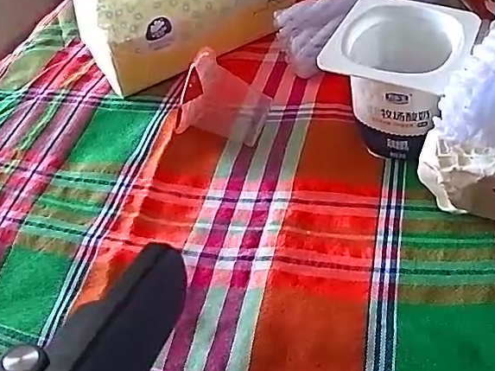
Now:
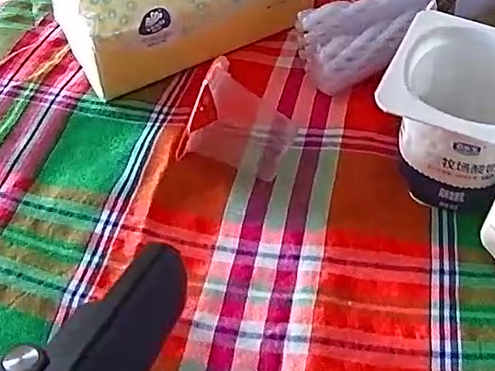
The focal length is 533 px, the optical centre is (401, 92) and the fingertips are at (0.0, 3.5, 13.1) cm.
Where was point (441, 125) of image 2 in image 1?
[370, 77]
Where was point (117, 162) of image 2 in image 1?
[132, 141]
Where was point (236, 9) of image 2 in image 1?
[226, 15]
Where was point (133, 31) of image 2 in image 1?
[141, 37]
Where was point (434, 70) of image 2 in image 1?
[378, 43]
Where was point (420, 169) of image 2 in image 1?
[367, 123]
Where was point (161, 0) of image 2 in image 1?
[162, 11]
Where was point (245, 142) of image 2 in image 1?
[235, 118]
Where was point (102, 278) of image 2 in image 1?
[115, 225]
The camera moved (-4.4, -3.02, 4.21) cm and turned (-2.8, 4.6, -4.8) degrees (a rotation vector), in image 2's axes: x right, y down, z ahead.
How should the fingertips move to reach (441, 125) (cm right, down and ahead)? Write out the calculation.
Match in image 1: (370, 77)
Lens distortion: small
With the camera's turn undone = (370, 77) rotated by (2.8, -4.6, 4.8) degrees = (329, 46)
Parallax in x = 329 - 441 = -112 px
Pixels from centre = 329 - 401 = -72 px
Depth = (focal length * move right - pixels from centre * move ahead) / parallax = (533 * (-4.4) - (-72) * 4.21) / (-112) = (-2345.2 - (-303.12)) / (-112) = -2042.08 / (-112) = 18.2 cm
Right of the camera = (x - centre x) * depth / focal length = (441 - 401) * 18.2 / 533 = 1.4 cm
Down from the camera = (y - centre y) * depth / focal length = (125 - 92) * 18.2 / 533 = 1.1 cm
From the fingertips = (right, down, depth) - fingertips = (1.4, 1.1, 18.2) - (0.0, 3.5, 13.1) = (1.4, -2.4, 5.1) cm
Would closing now pinch that exact spot? no
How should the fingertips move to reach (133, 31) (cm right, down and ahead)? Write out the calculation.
Match in image 1: (141, 37)
Lens distortion: too large to triangulate
Depth by eye ≈ 22.1 cm
Right of the camera ≈ -12.3 cm
Down from the camera ≈ -2.8 cm
From the fingertips = (right, down, depth) - fingertips = (-12.3, -2.8, 22.1) - (0.0, 3.5, 13.1) = (-12.3, -6.3, 9.0) cm
Would closing now pinch that exact spot? no
